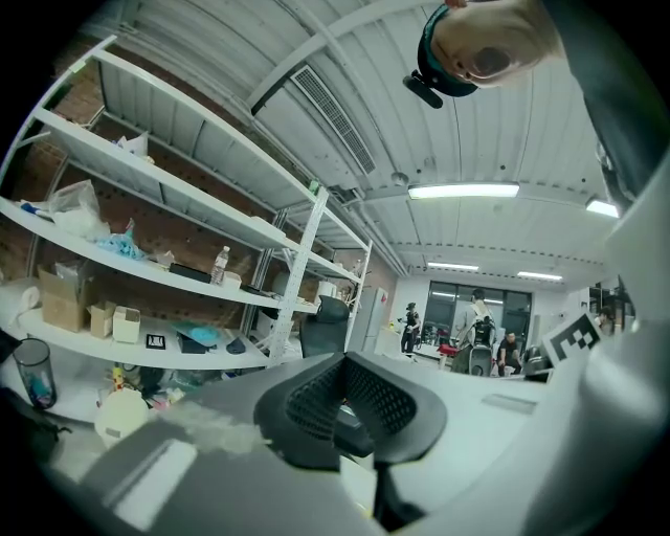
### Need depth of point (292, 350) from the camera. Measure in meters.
1.149

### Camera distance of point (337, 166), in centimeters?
153.2

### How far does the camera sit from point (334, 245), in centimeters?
205.4

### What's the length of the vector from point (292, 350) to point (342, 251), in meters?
1.722

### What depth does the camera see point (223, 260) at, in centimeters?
76.6

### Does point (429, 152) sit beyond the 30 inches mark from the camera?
Yep.

